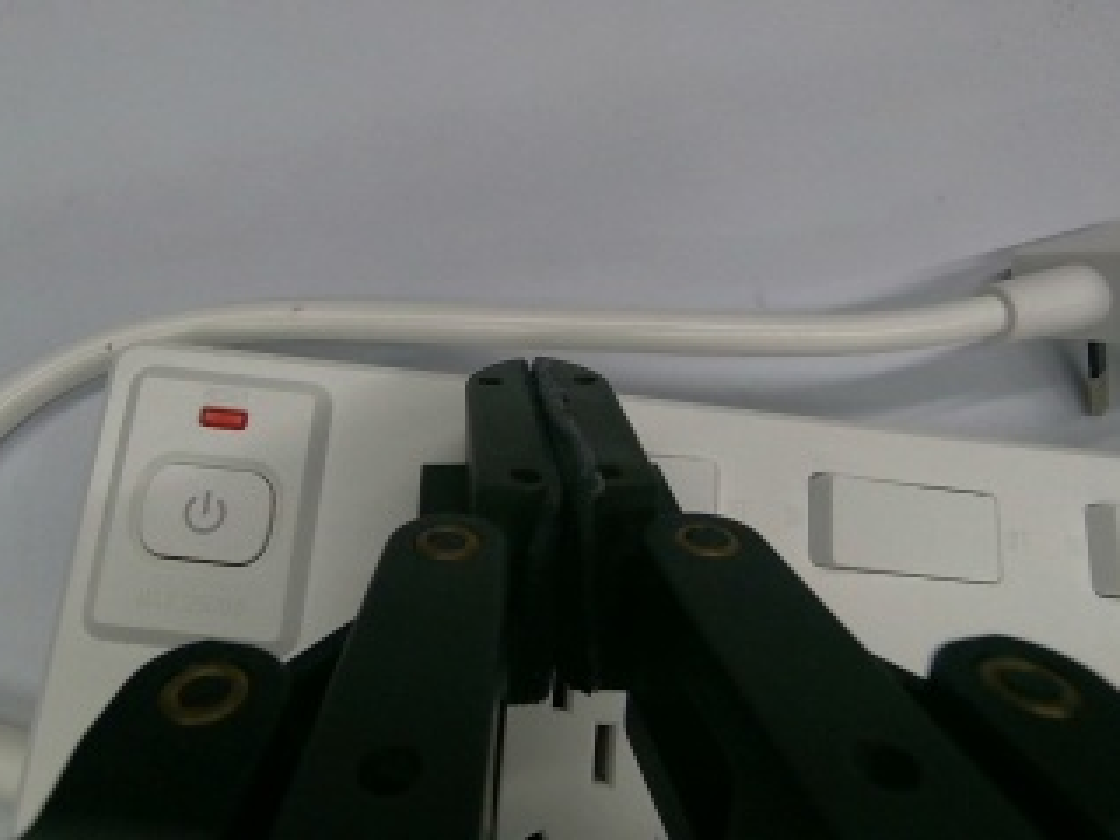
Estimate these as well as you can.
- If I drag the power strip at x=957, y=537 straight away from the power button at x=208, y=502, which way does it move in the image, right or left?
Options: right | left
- right
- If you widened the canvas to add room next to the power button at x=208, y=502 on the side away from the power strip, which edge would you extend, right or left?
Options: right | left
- left
